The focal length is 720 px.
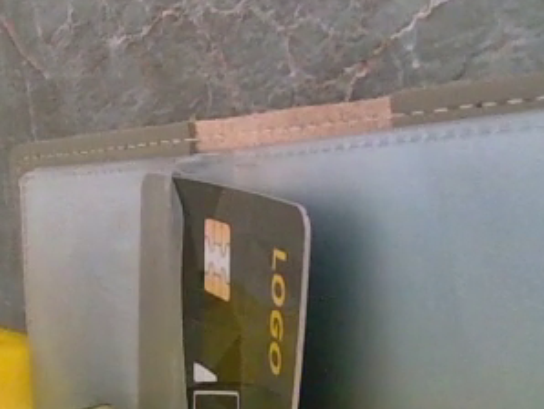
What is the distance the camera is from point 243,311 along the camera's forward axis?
0.328 ft

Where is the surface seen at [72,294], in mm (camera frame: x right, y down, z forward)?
(-39, 18, 140)

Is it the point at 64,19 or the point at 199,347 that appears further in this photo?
the point at 64,19

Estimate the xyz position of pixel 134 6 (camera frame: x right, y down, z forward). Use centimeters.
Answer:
(-2.6, -3.7, 13.2)

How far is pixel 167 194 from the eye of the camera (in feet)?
0.390

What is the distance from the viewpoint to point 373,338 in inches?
3.54

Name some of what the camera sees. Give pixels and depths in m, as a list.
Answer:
- dark credit card [243, 285]: 0.100 m

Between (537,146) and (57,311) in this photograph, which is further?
(57,311)

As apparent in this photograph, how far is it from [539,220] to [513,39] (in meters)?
0.022

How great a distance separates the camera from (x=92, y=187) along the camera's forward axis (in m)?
0.132

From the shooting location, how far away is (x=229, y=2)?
11.5 centimetres

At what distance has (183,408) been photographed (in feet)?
0.383

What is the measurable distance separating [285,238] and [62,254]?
0.218 feet

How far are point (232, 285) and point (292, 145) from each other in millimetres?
22

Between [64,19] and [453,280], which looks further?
[64,19]

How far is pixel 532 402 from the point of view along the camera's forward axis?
0.249 feet

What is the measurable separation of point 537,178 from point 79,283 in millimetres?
93

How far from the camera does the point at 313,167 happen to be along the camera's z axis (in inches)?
3.81
